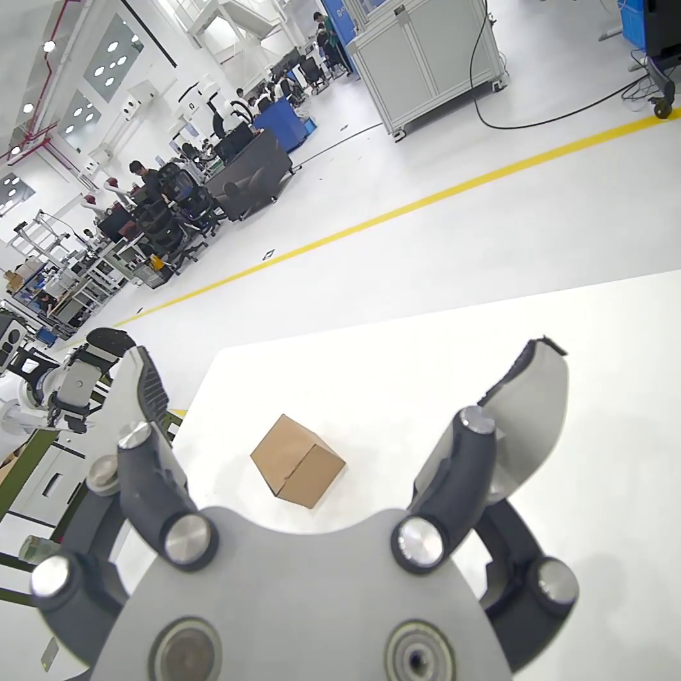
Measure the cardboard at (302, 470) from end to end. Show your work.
Physical span ≈ 11.4 cm
Endpoints: (261, 440), (327, 488)
Span in the image = √((327 − 261)² + (488 − 440)²) = 82 px
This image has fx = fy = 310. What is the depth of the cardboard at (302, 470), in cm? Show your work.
Depth = focal length × physical span / span in the image = 310 × 11.4 / 82 = 43.1 cm
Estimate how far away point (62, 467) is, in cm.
141.0
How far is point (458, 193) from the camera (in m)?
1.781
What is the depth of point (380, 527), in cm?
6.1
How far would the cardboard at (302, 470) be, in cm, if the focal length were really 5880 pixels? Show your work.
Depth = focal length × physical span / span in the image = 5880 × 11.4 / 82 = 817.5 cm
